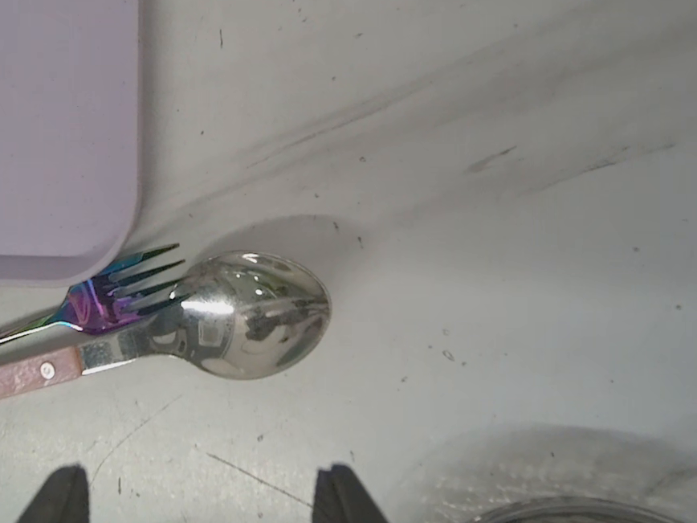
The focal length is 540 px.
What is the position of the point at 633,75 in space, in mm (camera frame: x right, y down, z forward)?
(87, -57, 195)

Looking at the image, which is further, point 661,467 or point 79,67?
point 661,467

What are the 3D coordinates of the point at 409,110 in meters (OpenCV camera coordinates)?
(0.019, -0.049, 0.193)

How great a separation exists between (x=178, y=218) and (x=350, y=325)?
7.1 cm

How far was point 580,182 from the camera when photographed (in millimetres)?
198

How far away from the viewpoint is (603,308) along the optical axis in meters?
0.202

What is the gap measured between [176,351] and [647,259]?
0.510 feet

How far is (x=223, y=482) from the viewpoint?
20.3 cm

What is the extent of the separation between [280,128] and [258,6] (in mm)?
43

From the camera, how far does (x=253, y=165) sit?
0.192 m

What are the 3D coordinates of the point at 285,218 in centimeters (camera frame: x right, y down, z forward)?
(-2.4, -1.5, 19.4)

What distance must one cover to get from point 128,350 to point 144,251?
0.035 meters

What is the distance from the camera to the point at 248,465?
203 mm

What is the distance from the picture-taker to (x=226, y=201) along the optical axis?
0.192m

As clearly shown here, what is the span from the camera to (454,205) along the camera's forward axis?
19.7cm

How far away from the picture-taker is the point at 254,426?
202 mm

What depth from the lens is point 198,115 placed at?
189mm

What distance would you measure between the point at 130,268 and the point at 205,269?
3.5 cm

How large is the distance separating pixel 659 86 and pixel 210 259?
15.2cm

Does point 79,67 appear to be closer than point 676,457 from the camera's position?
Yes
